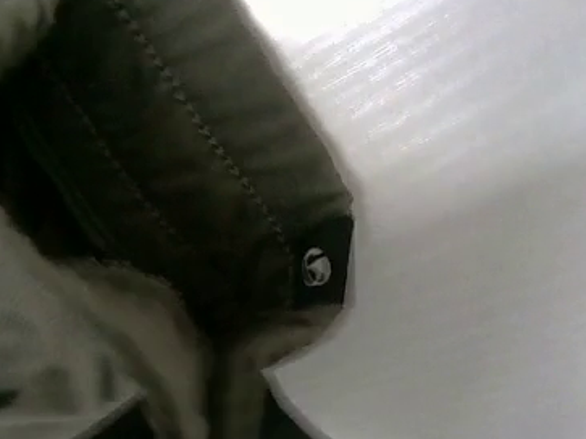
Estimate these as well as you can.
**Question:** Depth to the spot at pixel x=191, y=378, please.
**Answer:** 12 cm.

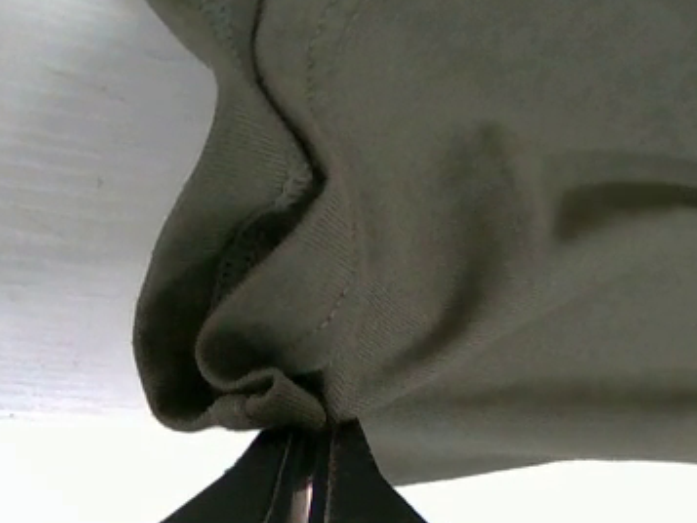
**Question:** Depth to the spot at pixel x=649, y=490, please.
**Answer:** 35 cm.

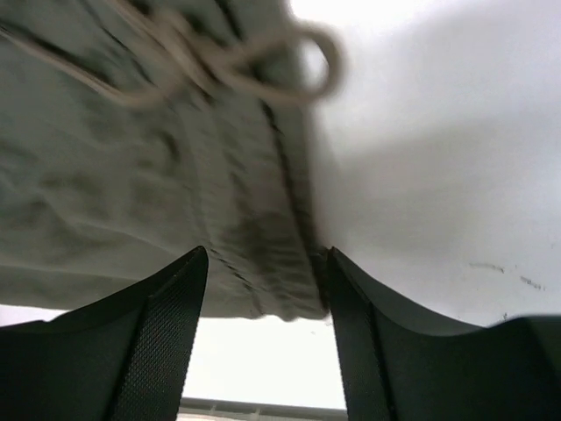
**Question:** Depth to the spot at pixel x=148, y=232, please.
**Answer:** 20 cm.

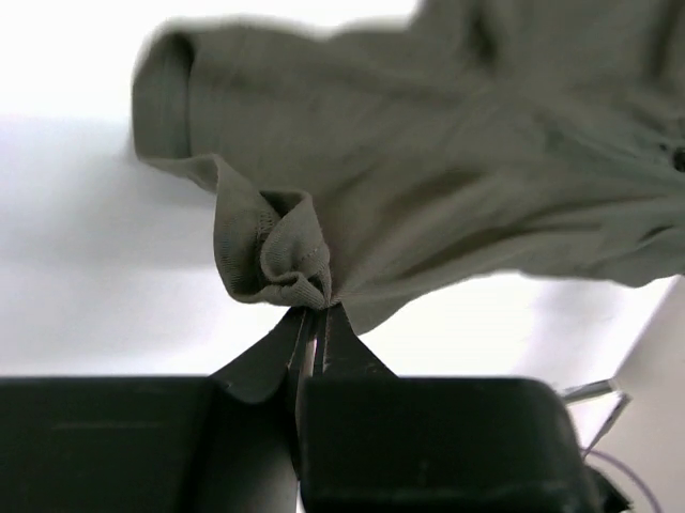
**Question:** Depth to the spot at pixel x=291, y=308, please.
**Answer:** 13 cm.

